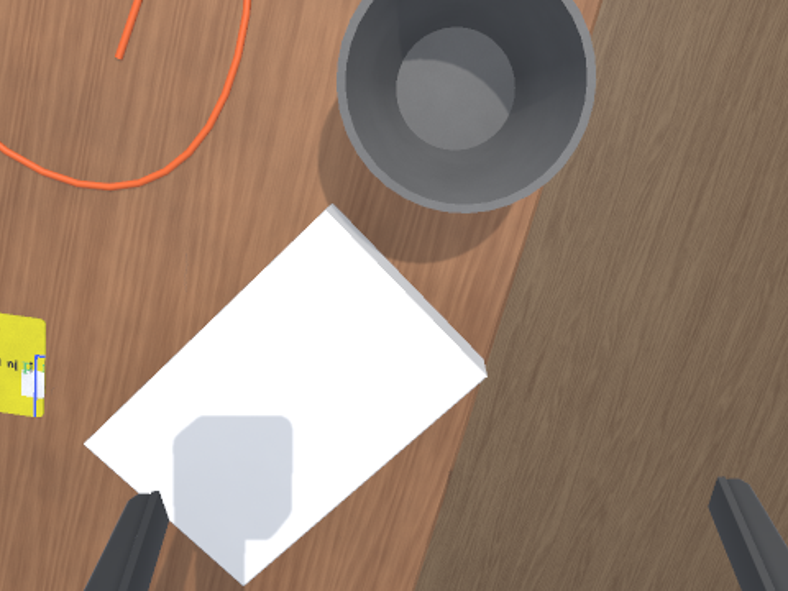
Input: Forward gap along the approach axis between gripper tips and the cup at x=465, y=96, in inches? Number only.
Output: 9.9
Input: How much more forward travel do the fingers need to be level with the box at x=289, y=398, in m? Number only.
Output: 0.181
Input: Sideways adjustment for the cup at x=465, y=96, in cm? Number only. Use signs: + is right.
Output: 2.3
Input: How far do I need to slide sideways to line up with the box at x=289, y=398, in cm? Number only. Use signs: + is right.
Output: -6.1
